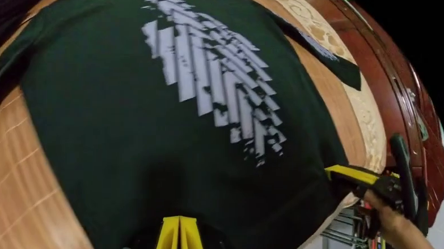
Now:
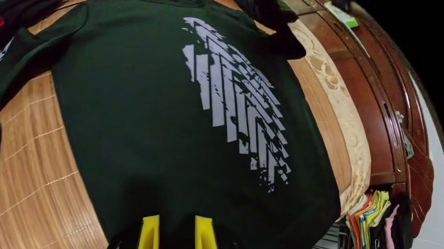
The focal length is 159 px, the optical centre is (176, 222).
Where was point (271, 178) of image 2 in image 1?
[260, 150]
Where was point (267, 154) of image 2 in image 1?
[253, 123]
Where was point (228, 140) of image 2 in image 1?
[201, 112]
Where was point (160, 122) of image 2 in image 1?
[121, 106]
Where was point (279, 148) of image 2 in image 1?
[269, 115]
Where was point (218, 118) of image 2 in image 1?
[187, 91]
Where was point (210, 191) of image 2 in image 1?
[182, 170]
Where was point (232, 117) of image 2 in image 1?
[204, 88]
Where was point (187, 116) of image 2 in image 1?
[151, 93]
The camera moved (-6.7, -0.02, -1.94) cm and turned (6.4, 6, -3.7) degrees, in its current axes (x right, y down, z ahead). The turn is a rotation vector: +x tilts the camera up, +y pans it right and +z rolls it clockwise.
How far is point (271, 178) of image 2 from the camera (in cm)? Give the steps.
In image 1: (260, 150)
Lens distortion: too large to triangulate
Estimated depth ≈ 29.0 cm
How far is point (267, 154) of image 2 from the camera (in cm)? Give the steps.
In image 1: (253, 123)
Lens distortion: too large to triangulate
Estimated depth ≈ 28.2 cm
